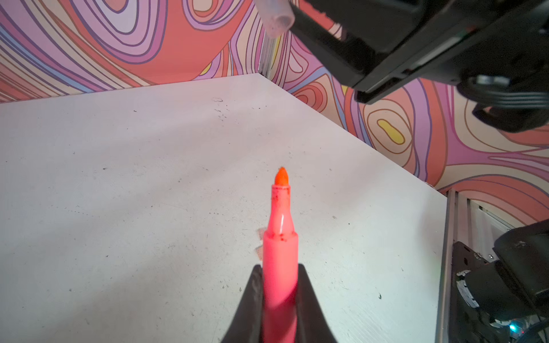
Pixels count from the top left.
### In this picture, how far from the camera is pixel 337,156?
47.6 centimeters

### Give the depth of pixel 67,272 relative to the camera.
19.8 centimeters

### distance camera pixel 252,286
7.0 centimeters

### Order pixel 156,302 and pixel 463,160 by distance to the camera: which is closest?
pixel 156,302

### what depth is pixel 232,58 at
65.6 centimeters

### Say the depth of pixel 479,178.
47.3 centimeters

### how far pixel 156,302 from pixel 337,156
42.3 centimeters

### If you stretched a string from pixel 479,178 straight to pixel 252,286, how long would it be?
65.2 centimeters

